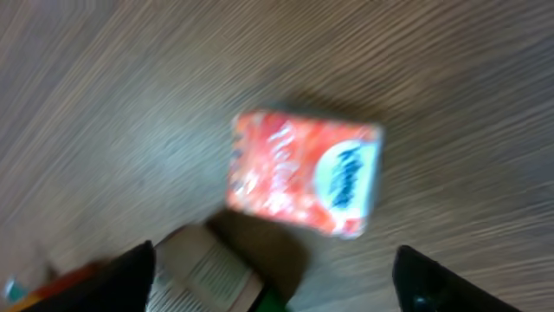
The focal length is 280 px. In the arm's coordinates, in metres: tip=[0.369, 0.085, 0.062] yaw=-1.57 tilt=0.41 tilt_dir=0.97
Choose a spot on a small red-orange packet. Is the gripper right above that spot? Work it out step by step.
Small red-orange packet: pixel (302, 181)
Where the gripper would land: (306, 208)
Gap right in the image: about -0.002 m
Gap up in the image: about 0.013 m
Image right, in the arm's axes = (cos(yaw), sin(yaw)) = (cos(-1.57), sin(-1.57)) = (0.001, -1.000)
Image up, in the arm's axes = (-sin(yaw), cos(yaw)) = (1.000, 0.001)
Move = gap right * image right + gap up * image up = -0.002 * (0.001, -1.000) + 0.013 * (1.000, 0.001) = (0.013, 0.002) m
Goal = tip + move = (0.369, 0.085) + (0.013, 0.002) = (0.382, 0.087) m
Distance to move = sqrt(0.013^2 + 0.002^2) = 0.013 m
Lined up (within 0.02 m)? 0.013 < 0.02, so yes
